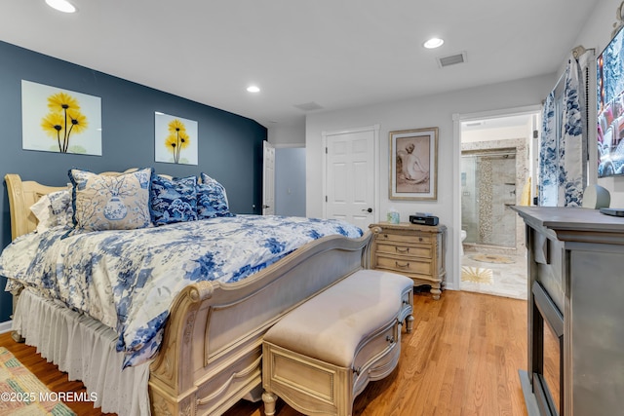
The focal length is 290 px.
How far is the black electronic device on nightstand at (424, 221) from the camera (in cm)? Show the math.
Endpoints: (408, 220), (439, 221)
Real size ≈ 35.6 cm
Size in pixels = sqrt((439 - 408)^2 + (221 - 220)^2) = 31 px
Distance from the camera = focal length * real size / size in pixels = 290 * 35.6 / 31 = 333.0 cm
